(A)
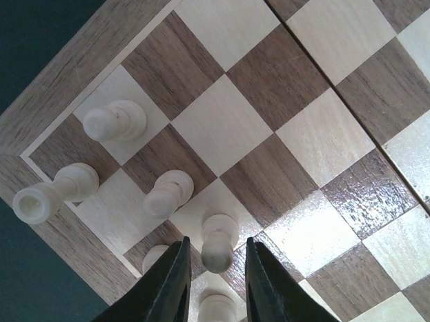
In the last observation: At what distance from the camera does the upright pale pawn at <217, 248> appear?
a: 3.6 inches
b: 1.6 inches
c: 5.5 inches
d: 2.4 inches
a

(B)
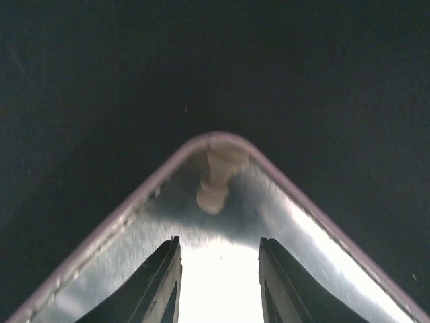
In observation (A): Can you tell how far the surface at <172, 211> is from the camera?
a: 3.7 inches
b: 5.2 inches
a

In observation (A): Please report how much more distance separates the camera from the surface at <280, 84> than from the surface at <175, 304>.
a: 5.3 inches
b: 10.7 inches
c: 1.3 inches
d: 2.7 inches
c

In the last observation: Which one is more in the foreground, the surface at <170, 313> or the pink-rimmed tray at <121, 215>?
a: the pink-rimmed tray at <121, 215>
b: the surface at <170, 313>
b

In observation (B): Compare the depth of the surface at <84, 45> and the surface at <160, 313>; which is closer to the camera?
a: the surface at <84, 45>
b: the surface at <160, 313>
b

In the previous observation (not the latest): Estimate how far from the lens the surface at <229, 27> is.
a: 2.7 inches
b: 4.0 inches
b

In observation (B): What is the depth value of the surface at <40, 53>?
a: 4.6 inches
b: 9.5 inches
a

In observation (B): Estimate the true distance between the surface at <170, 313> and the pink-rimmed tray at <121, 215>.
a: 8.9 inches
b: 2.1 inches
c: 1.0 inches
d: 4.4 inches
b

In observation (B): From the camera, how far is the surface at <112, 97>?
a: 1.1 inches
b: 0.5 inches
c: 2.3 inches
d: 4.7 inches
d

